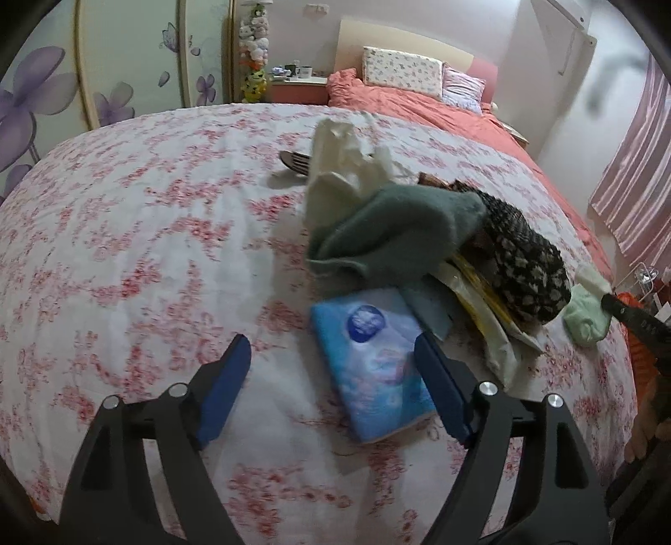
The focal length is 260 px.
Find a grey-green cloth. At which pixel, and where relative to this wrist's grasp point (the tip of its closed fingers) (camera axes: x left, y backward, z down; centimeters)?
(399,235), offset (-3.4, -0.3, -5.5)

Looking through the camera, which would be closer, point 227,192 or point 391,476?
point 391,476

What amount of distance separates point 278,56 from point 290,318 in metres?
2.369

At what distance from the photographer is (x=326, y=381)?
128 millimetres

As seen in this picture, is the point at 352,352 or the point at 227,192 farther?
the point at 227,192

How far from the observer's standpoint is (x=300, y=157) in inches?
8.88

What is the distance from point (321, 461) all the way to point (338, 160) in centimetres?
16.4

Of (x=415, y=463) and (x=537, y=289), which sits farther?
(x=537, y=289)

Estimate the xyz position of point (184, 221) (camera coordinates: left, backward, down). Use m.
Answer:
(0.121, -0.180, -0.042)

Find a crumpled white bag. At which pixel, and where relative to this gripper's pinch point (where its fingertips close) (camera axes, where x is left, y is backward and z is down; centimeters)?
[344,168], offset (-0.6, -1.0, -9.6)

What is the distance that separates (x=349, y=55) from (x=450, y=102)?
0.911 meters

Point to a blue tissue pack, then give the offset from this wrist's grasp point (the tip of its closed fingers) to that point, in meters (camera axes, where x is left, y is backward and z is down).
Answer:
[369,361], offset (-0.017, 0.011, 0.007)

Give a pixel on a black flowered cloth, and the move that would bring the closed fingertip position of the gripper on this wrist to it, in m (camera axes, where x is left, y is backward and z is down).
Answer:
(524, 260), offset (-0.123, -0.004, -0.044)

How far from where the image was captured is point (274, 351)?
5.28 inches

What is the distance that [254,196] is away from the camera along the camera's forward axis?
20.7 centimetres

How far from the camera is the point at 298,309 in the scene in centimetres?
15.1

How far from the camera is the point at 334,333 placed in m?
0.125

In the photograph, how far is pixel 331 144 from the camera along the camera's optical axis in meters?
0.148

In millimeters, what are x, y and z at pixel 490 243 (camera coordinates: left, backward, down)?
(-112, -161, -22)

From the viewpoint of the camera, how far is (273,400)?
4.65 inches

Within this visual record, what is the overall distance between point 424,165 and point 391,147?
0.050 meters
